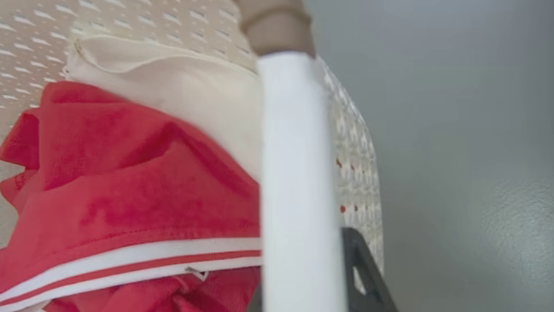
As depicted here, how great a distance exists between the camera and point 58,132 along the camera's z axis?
179 mm

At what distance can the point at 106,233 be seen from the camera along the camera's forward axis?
0.152 meters

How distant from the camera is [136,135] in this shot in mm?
177

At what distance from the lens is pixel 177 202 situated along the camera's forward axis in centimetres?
16.3

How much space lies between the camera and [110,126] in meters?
0.180

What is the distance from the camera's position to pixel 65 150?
178 millimetres

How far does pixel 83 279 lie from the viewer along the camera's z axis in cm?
15.1

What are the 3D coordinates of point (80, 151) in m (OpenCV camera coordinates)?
(-0.081, -0.001, 0.178)

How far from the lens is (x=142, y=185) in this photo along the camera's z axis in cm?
16.2

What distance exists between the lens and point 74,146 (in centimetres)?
17.8
